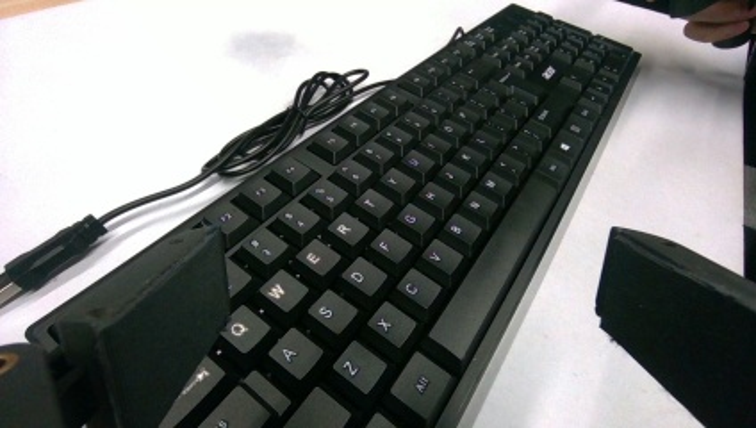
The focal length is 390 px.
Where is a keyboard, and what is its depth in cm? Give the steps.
Pixel: (389, 227)
Edge pixels: (263, 169), (519, 299)
Size in the image = √((519 - 263)² + (299 - 169)²) = 287 px
Real size ≈ 12.7 cm
Depth = focal length × real size / size in the image = 390 × 12.7 / 287 = 17.3 cm
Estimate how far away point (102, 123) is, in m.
0.222
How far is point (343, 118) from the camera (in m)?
0.214
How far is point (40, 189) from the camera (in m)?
0.185
